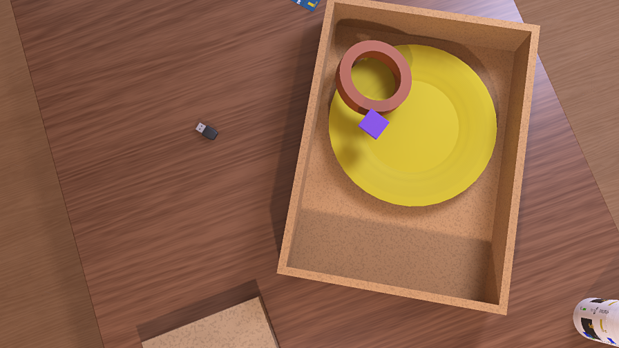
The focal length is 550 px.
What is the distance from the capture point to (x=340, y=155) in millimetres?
809

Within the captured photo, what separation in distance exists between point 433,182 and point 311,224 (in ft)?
0.612

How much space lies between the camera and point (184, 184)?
0.830 metres

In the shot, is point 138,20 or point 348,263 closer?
point 348,263

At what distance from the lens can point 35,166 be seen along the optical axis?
5.226 feet

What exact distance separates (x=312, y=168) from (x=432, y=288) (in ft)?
0.802

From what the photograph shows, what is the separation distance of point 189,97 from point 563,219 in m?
0.584

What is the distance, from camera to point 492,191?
0.808m

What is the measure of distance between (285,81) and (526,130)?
13.99 inches

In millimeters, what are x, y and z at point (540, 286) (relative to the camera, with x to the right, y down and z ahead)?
(328, 159, 786)

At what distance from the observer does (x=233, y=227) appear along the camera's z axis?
0.816 metres

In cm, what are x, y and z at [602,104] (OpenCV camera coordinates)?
(82.6, -19.6, 156.4)

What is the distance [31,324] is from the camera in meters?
1.516

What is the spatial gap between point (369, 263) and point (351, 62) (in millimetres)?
289

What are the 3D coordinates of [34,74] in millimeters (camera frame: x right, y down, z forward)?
(-431, -157, 869)

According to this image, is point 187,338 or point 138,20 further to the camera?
point 138,20

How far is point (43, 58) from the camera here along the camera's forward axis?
873 mm

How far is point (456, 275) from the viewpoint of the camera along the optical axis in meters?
0.790

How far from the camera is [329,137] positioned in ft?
2.727

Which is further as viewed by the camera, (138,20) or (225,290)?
(138,20)

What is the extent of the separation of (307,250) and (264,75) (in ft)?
0.908
